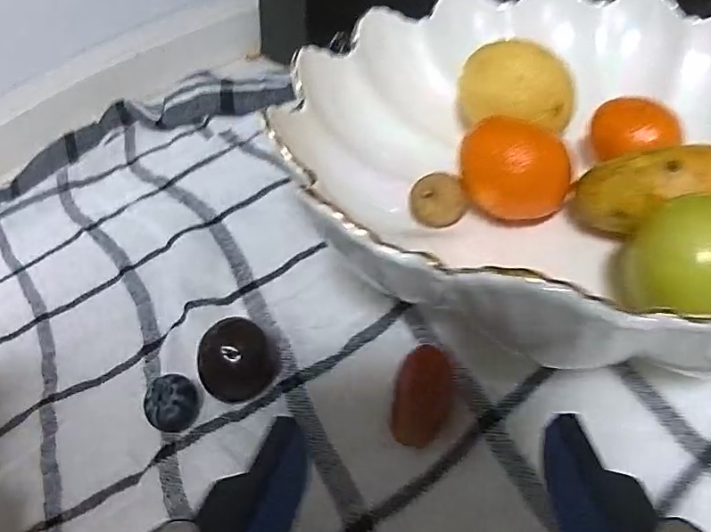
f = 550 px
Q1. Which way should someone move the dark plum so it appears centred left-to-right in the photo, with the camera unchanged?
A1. right

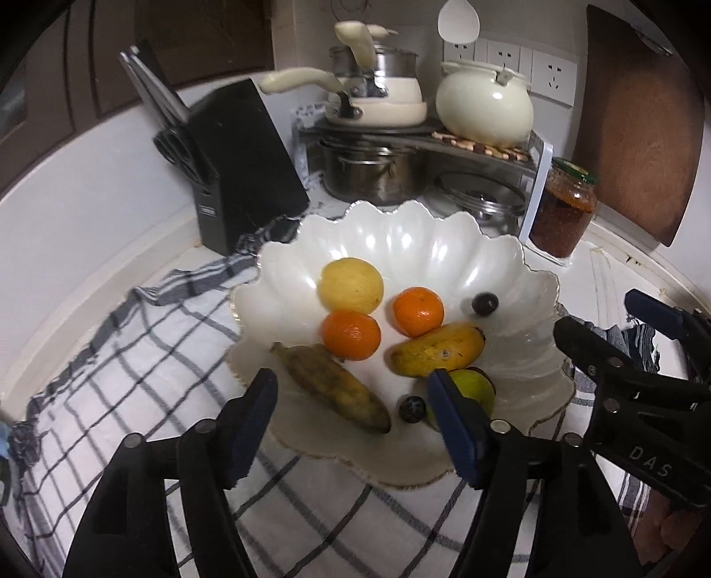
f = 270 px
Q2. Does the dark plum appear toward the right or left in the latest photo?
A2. right

